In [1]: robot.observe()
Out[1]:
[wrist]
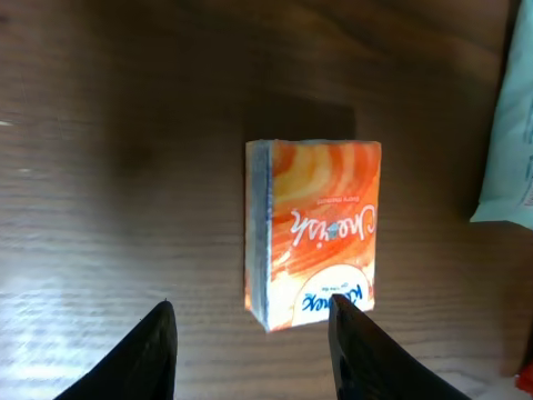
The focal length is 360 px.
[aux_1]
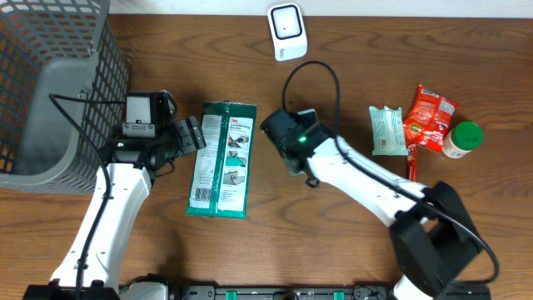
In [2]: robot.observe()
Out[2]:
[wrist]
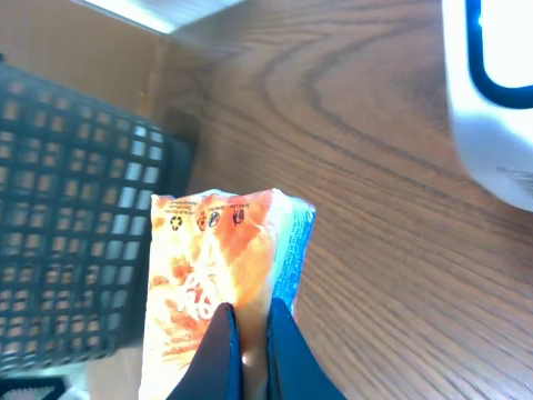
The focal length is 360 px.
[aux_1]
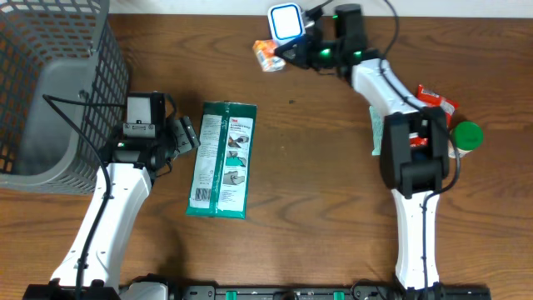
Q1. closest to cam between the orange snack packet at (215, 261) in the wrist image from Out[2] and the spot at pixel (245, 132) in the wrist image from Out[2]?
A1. the orange snack packet at (215, 261) in the wrist image from Out[2]

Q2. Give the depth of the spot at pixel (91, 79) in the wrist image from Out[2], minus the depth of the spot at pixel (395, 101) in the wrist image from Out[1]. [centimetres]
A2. 56.0 cm

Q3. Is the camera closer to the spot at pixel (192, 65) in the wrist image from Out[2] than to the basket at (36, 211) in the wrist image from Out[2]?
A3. nope

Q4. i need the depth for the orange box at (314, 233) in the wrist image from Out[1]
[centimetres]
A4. 13.9 cm

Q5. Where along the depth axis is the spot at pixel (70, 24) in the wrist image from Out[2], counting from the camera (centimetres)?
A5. 69.9 cm

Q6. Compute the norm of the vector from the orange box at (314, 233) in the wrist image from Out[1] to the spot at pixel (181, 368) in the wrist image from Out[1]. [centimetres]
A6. 8.6 cm

